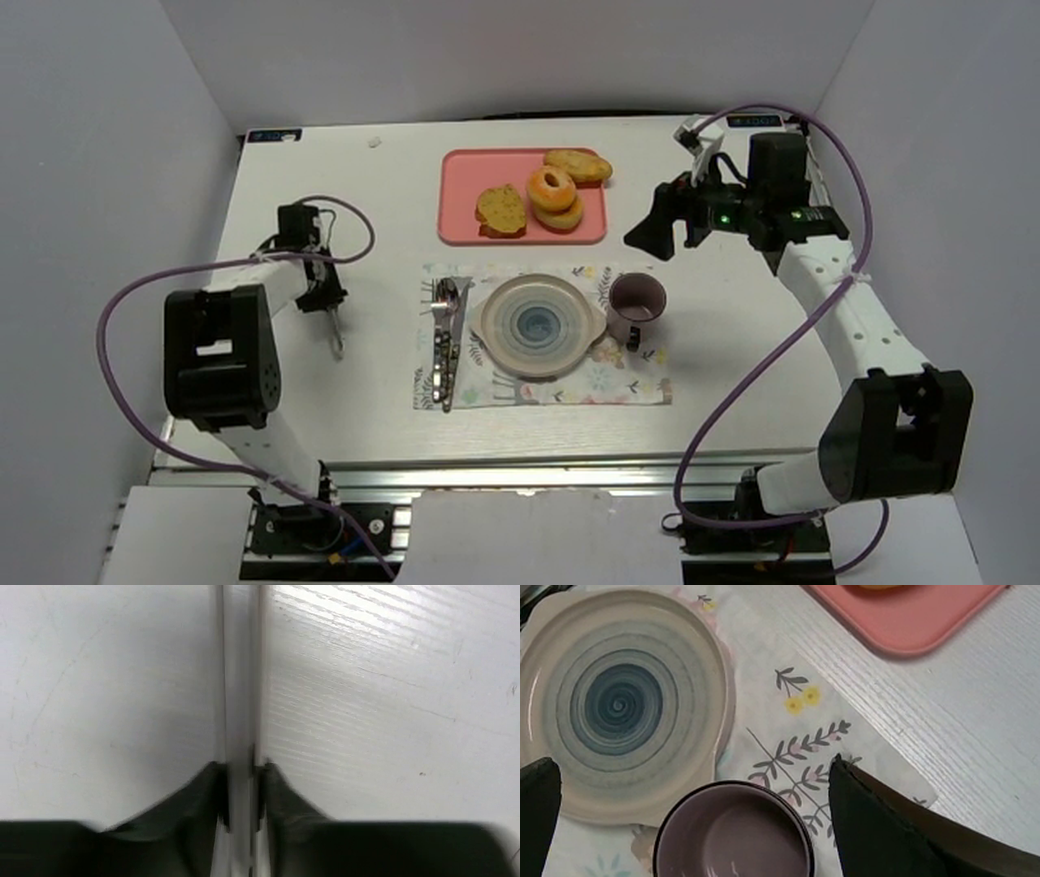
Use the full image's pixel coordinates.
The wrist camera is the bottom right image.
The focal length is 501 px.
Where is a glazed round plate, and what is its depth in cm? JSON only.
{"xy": [525, 690], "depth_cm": 41.2}
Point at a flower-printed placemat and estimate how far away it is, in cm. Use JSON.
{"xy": [817, 749], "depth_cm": 35.5}
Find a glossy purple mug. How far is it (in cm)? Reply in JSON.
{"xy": [734, 876], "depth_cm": 34.3}
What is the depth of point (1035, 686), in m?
0.329
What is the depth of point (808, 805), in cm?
34.7
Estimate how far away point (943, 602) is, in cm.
35.3
